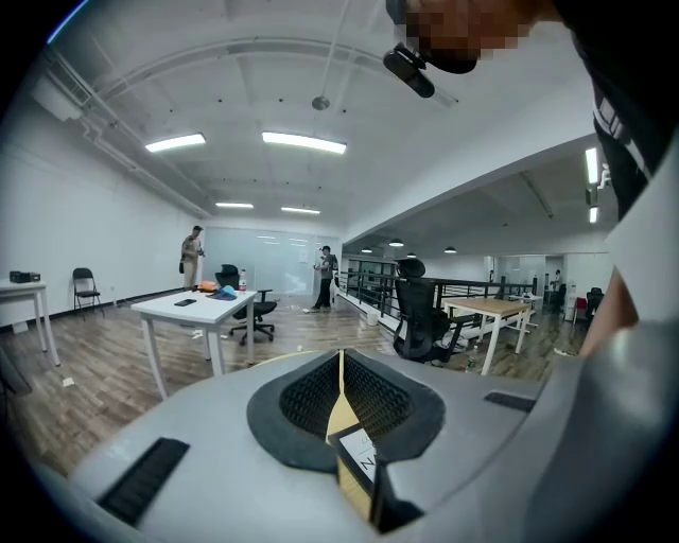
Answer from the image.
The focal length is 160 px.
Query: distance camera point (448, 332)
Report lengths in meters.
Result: around 1.183 meters
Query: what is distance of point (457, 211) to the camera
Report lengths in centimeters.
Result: around 460.8 centimeters
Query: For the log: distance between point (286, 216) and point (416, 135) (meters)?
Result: around 5.003 meters
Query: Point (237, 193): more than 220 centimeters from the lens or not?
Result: yes
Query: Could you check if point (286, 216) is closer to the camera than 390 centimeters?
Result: no
